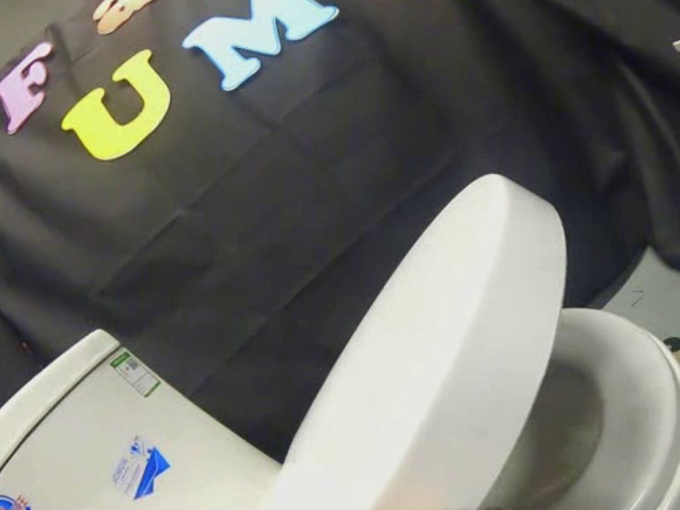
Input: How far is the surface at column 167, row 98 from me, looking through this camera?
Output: Around 112.0cm
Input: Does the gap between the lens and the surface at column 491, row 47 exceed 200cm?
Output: Nope
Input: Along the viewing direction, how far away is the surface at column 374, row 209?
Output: Around 109.8cm
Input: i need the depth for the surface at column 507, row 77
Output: Around 108.1cm
